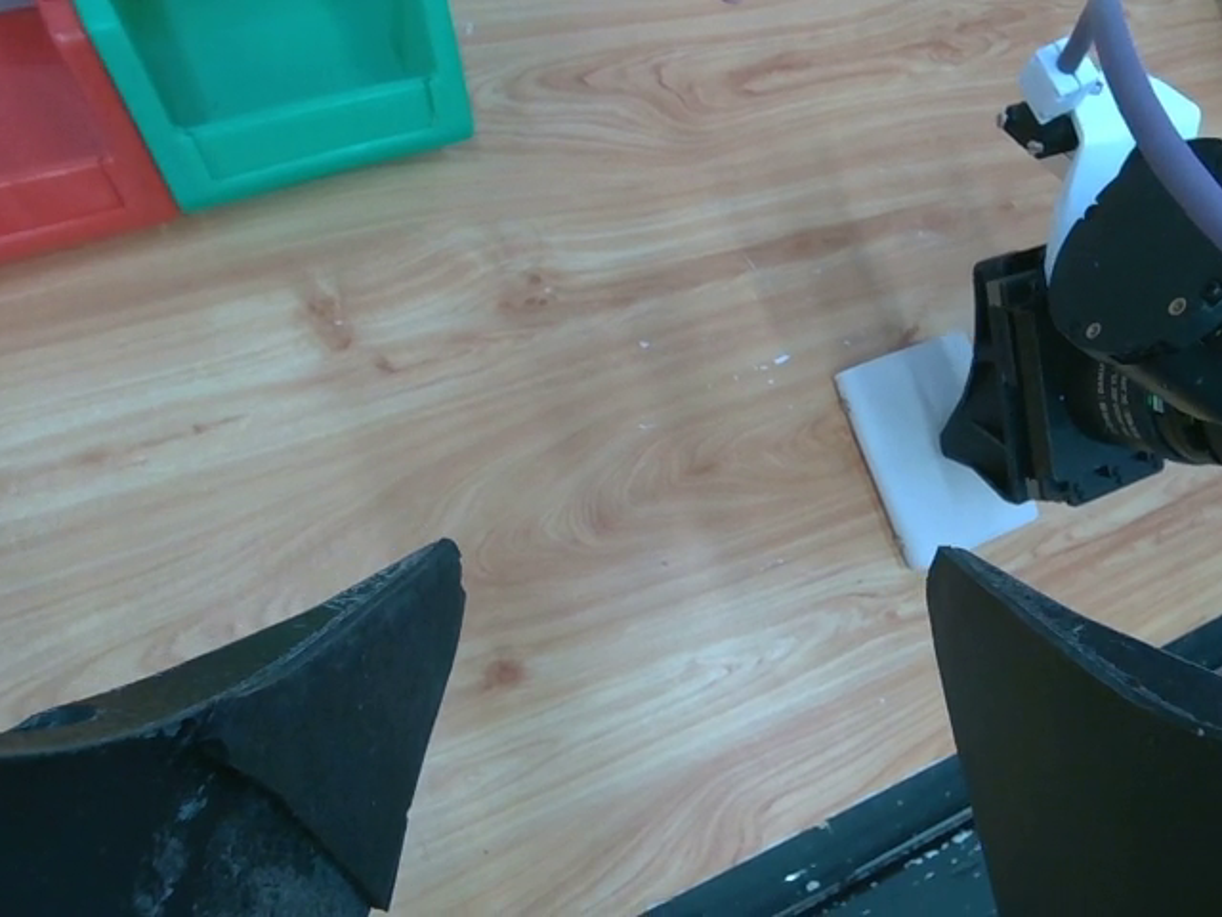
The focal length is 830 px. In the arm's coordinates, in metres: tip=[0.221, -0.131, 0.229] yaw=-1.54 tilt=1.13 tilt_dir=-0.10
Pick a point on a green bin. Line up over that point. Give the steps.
Green bin: at (287, 75)
Going straight down, the gripper lands at: (557, 613)
Gap right in the image ≈ -0.132 m
Gap up in the image ≈ 0.230 m
Image right, in the arm's axes = (cos(yaw), sin(yaw)) = (cos(-1.54), sin(-1.54)) = (0.031, -1.000)
Image up, in the arm's axes = (-sin(yaw), cos(yaw)) = (1.000, 0.031)
Move = gap right * image right + gap up * image up = -0.132 * (0.031, -1.000) + 0.230 * (1.000, 0.031) = (0.226, 0.139) m
Target = tip + move = (0.221, -0.131) + (0.226, 0.139) = (0.447, 0.008) m
Distance to move = sqrt(0.226^2 + 0.139^2) = 0.265 m
Lined up already (within 0.02 m)? 0.265 >= 0.02, so no
